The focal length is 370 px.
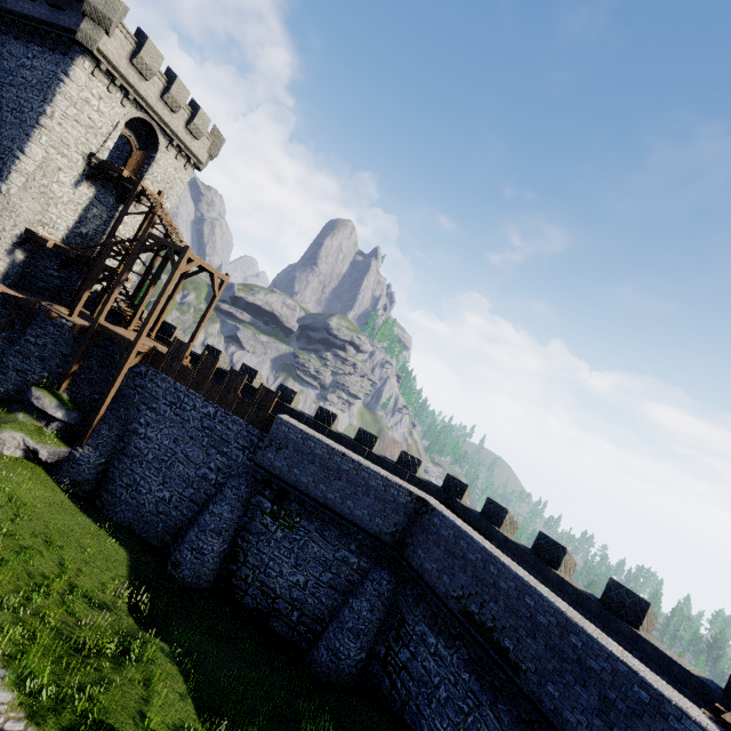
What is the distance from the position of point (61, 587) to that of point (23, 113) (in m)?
24.7

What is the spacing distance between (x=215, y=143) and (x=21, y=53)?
37.8 ft

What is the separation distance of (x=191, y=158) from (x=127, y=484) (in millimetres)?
24401

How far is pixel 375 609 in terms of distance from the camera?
15.7 metres

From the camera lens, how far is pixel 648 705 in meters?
8.86

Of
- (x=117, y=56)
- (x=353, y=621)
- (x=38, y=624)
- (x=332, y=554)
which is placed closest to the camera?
(x=38, y=624)

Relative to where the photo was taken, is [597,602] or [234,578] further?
[234,578]

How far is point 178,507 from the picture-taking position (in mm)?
19188

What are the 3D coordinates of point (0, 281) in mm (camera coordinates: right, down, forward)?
(-20827, -4791, 20859)

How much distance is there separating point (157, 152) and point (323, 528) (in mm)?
28111

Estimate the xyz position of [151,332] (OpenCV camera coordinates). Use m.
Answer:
(-14.09, -2.14, 24.05)

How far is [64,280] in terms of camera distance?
80.3 ft

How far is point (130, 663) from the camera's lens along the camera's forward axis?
10.9 meters

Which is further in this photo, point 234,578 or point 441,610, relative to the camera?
point 234,578

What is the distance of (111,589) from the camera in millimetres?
14633

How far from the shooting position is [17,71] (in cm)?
2105

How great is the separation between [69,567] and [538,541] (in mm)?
19121

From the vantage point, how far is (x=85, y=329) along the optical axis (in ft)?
68.2

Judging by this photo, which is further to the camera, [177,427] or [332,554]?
[177,427]

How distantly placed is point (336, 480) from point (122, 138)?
105 feet

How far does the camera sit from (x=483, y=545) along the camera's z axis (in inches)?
535

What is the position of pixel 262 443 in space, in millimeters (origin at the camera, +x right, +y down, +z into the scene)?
(-5334, 4037, 18859)

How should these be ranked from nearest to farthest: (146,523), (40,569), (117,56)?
(40,569) < (146,523) < (117,56)
